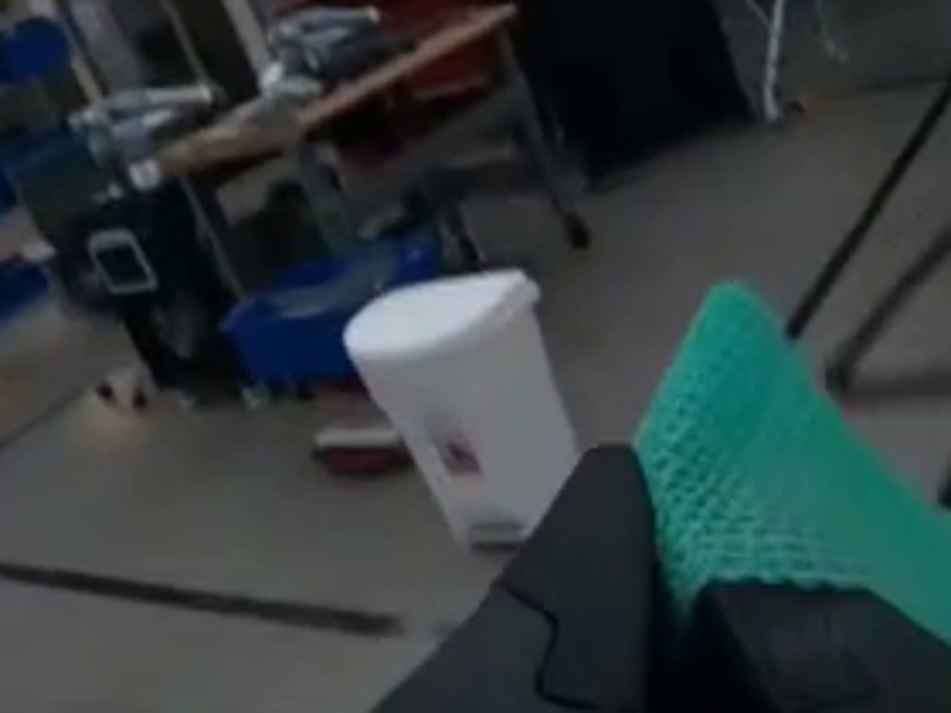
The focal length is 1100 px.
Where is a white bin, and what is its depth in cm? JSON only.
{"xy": [470, 398], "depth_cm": 242.5}
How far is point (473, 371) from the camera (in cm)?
239.8
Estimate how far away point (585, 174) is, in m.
5.022
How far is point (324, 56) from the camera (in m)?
3.910
